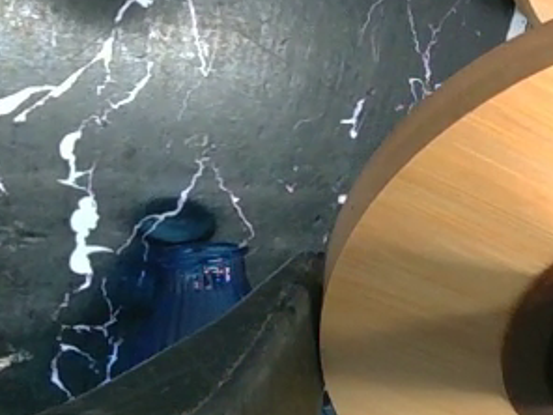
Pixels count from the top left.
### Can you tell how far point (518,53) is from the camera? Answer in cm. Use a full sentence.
The z-distance from the camera to point (518,53) is 10.2cm.

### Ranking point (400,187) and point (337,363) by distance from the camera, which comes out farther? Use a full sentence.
Checking point (400,187) against point (337,363), the farther from the camera turns out to be point (337,363).

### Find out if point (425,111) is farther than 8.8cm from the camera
yep

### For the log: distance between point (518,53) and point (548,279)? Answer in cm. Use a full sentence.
The 3D distance between point (518,53) and point (548,279) comes to 3.5cm.

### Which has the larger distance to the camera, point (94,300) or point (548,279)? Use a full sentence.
In terms of distance to the camera, between point (94,300) and point (548,279) the larger belongs to point (94,300).

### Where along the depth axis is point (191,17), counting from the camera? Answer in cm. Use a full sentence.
In this image, the depth of point (191,17) is roughly 26.7cm.

